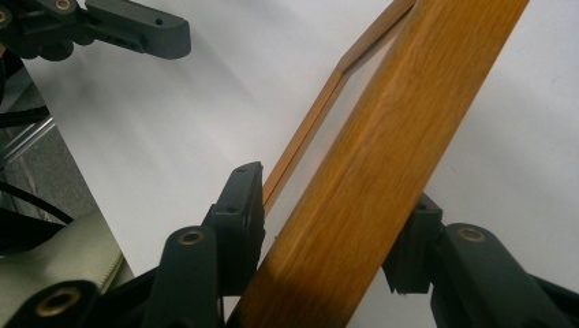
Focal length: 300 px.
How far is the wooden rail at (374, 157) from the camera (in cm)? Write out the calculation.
True size ≈ 2.2 cm
Edge pixels: (338, 136), (424, 186)
Apparent size = √((424 - 338)² + (186 - 136)²) = 99 px
Depth = focal length · true size / apparent size = 300 · 2.2 / 99 = 6.7 cm
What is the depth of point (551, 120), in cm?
16.0
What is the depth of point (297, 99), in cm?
19.8
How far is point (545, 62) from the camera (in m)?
0.167
